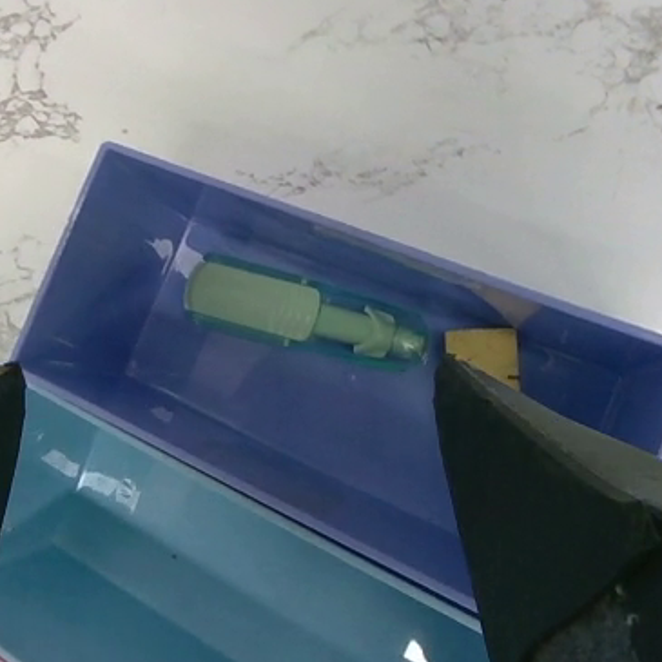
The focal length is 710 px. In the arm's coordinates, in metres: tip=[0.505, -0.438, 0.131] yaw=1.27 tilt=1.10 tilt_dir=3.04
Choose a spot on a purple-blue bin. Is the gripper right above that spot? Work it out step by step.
Purple-blue bin: pixel (327, 438)
Going straight down, the gripper lands at: (343, 397)
Offset right in the image: about -0.006 m
Offset up in the image: about -0.013 m
Image right, in the arm's axes = (cos(yaw), sin(yaw)) = (cos(1.27), sin(1.27)) = (0.296, 0.955)
Image up, in the arm's axes = (-sin(yaw), cos(yaw)) = (-0.955, 0.296)
Move = offset right * image right + offset up * image up = -0.006 * (0.296, 0.955) + (-0.013) * (-0.955, 0.296) = (0.011, -0.010) m
Target = tip + move = (0.505, -0.438) + (0.011, -0.010) = (0.516, -0.448) m
Length of the move = sqrt(0.011^2 + (-0.010)^2) = 0.015 m
Lined up (within 0.02 m)? 0.015 < 0.02, so yes
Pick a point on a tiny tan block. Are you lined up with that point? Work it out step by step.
Tiny tan block: pixel (488, 350)
Going straight down, the gripper lands at: (343, 397)
Offset right in the image: about 0.049 m
Offset up in the image: about 0.013 m
Image right, in the arm's axes = (cos(yaw), sin(yaw)) = (cos(1.27), sin(1.27)) = (0.296, 0.955)
Image up, in the arm's axes = (-sin(yaw), cos(yaw)) = (-0.955, 0.296)
Move = offset right * image right + offset up * image up = 0.049 * (0.296, 0.955) + 0.013 * (-0.955, 0.296) = (0.002, 0.051) m
Target = tip + move = (0.505, -0.438) + (0.002, 0.051) = (0.507, -0.387) m
Length of the move = sqrt(0.002^2 + 0.051^2) = 0.051 m
Lined up (within 0.02 m)? 0.051 >= 0.02, so no
